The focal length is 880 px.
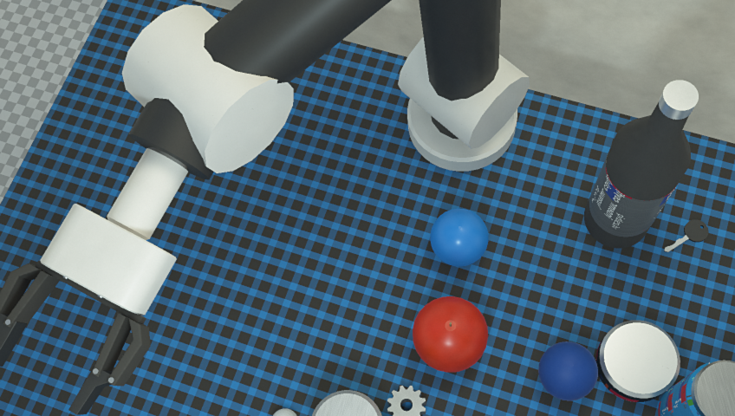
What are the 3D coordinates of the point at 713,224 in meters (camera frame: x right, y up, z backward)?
(0.405, -0.019, -1.034)

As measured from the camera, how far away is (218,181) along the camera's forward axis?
1.103m

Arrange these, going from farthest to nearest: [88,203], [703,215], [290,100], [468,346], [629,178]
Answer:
[88,203] → [703,215] → [468,346] → [629,178] → [290,100]

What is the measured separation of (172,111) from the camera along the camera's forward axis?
73.6 cm

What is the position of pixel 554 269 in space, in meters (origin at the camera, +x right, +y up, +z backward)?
(0.218, -0.071, -1.029)

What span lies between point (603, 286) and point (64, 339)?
24.95 inches

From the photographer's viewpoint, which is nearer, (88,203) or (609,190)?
(609,190)

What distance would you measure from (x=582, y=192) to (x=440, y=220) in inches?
7.36

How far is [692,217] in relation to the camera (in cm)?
103.9

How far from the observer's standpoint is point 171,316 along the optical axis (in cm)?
104.4

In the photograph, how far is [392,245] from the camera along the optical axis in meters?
1.055

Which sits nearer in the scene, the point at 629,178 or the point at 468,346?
the point at 629,178

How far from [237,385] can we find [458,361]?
25.8 cm

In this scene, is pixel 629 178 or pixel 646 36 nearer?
pixel 629 178

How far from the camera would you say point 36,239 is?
43.05 inches

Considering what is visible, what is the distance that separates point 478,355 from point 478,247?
122 millimetres

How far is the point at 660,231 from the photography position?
103.6 centimetres

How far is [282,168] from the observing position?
1103mm

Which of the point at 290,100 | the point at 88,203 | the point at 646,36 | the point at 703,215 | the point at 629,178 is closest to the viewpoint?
the point at 290,100

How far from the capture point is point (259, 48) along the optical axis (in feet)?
2.360

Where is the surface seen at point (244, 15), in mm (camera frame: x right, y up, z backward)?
(-100, 158, -722)

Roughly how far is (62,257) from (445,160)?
19.26 inches

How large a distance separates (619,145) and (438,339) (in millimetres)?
273
